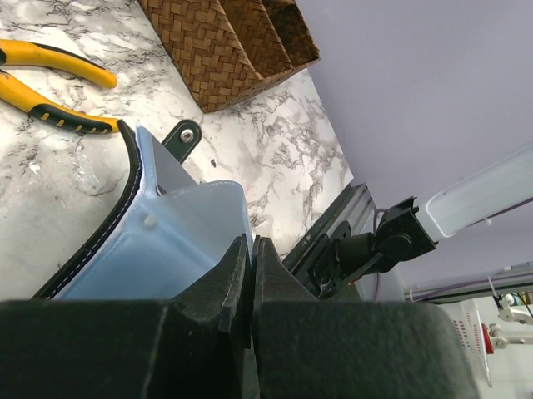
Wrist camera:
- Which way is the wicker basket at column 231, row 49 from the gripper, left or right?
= left
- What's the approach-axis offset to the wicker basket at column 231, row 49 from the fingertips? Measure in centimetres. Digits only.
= 23.1
